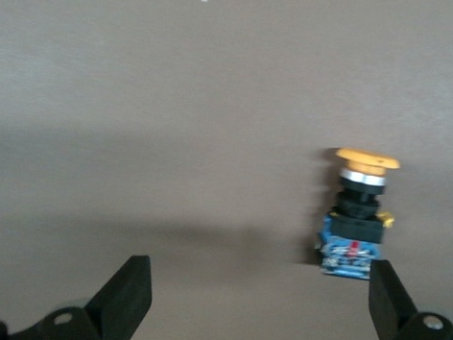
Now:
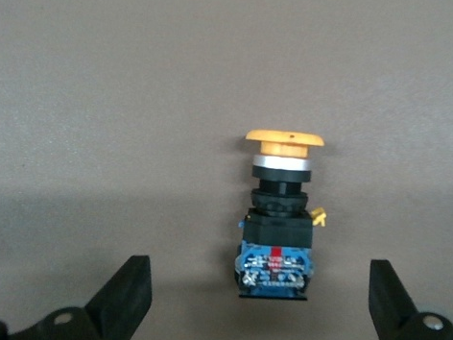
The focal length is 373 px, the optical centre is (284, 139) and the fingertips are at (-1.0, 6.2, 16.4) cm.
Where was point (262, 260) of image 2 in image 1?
[344, 249]
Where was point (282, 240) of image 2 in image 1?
[360, 236]
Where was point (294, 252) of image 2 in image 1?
[367, 245]
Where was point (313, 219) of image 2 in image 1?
[383, 222]
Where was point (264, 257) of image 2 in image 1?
[345, 247]
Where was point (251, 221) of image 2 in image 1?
[338, 219]
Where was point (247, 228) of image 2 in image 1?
[334, 224]
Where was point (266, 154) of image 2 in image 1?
[352, 169]
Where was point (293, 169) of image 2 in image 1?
[373, 184]
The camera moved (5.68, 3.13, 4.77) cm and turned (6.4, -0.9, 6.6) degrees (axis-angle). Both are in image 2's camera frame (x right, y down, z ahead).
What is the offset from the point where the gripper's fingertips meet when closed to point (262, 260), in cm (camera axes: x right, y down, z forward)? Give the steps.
Same point in image 1: (344, 249)
Lens distortion: small
With the camera's turn undone = (344, 249) rotated by (-6.4, 0.9, -6.6) degrees = (368, 288)
Parallax in x = 368 - 262 = 106 px
Pixels from centre = 368 - 284 = 84 px
Depth = (focal length * move right - pixels from centre * move ahead) / parallax = (373 * 5.68 - 84 * 4.77) / 106 = (2118.64 - 400.68) / 106 = 1717.96 / 106 = 16.2 cm
Right of the camera = (x - centre x) * depth / focal length = (262 - 284) * 16.2 / 373 = -1.0 cm
Down from the camera = (y - centre y) * depth / focal length = (260 - 139) * 16.2 / 373 = 5.3 cm
Offset = (right, down, depth) - fingertips = (-1.0, 5.3, 16.2) - (-1.0, 6.2, 16.4) = (0.0, -0.9, -0.2) cm
Would the fingertips close on that exact spot? yes
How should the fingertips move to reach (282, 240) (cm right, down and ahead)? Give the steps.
Same point in image 1: (360, 236)
Lens distortion: small
With the camera's turn undone = (360, 236) rotated by (-6.4, 0.9, -6.6) degrees = (382, 272)
Parallax in x = 382 - 282 = 100 px
Pixels from centre = 382 - 284 = 98 px
Depth = (focal length * move right - pixels from centre * move ahead) / parallax = (373 * 5.68 - 98 * 4.77) / 100 = (2118.64 - 467.46) / 100 = 1651.18 / 100 = 16.5 cm
Right of the camera = (x - centre x) * depth / focal length = (282 - 284) * 16.5 / 373 = -0.1 cm
Down from the camera = (y - centre y) * depth / focal length = (240 - 139) * 16.5 / 373 = 4.5 cm
Offset = (right, down, depth) - fingertips = (-0.1, 4.5, 16.5) - (-1.0, 6.2, 16.4) = (0.9, -1.7, 0.1) cm
Would the fingertips close on that exact spot? maybe
